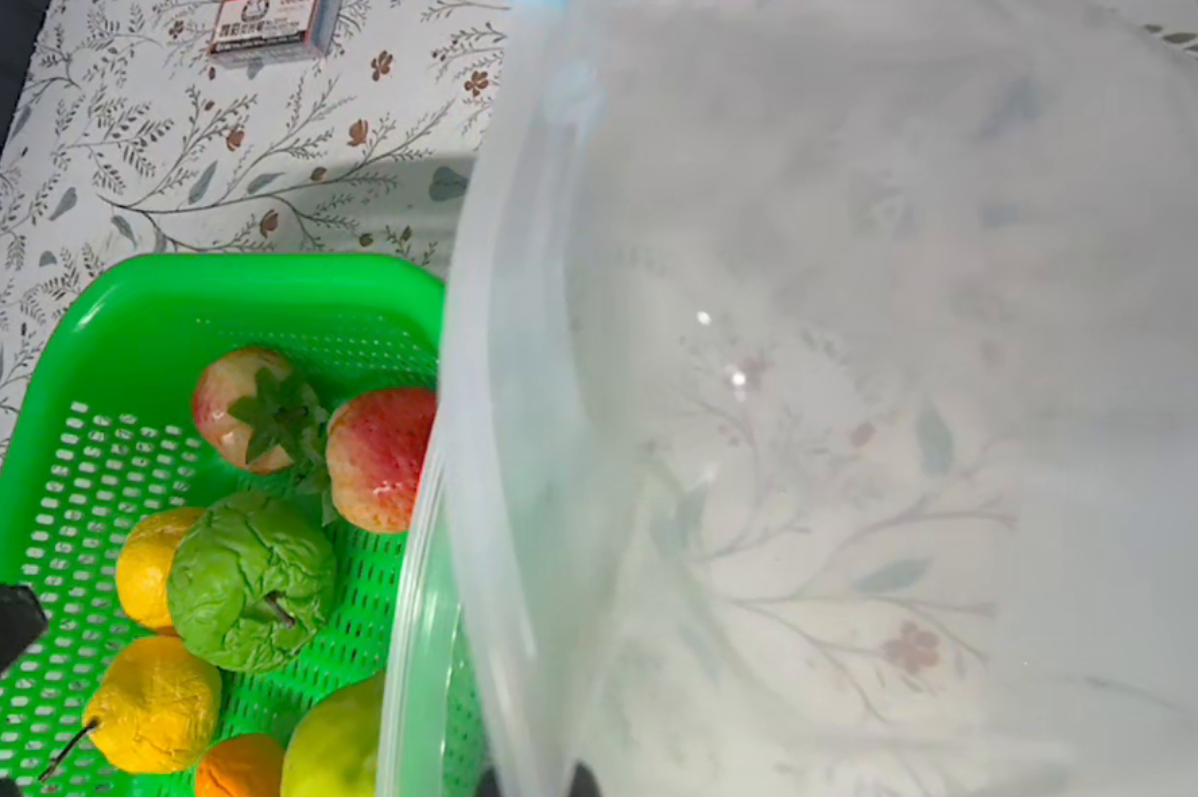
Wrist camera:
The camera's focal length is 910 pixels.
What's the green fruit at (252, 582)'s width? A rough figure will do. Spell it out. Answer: Sixty-seven millimetres
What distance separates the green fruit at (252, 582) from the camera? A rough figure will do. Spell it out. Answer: Three hundred seventy-six millimetres
